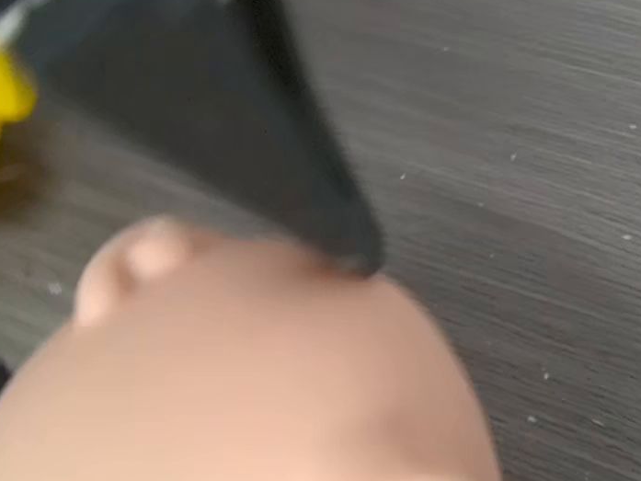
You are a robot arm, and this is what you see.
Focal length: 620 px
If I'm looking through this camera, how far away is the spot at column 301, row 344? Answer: Roughly 11.6 cm
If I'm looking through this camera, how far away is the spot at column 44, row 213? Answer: Roughly 28.7 cm
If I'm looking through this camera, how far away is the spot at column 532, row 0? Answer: Roughly 26.6 cm
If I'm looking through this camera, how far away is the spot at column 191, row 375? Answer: Roughly 11.5 cm
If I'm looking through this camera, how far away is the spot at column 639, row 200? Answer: Roughly 21.1 cm
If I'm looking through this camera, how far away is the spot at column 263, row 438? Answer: Roughly 10.7 cm
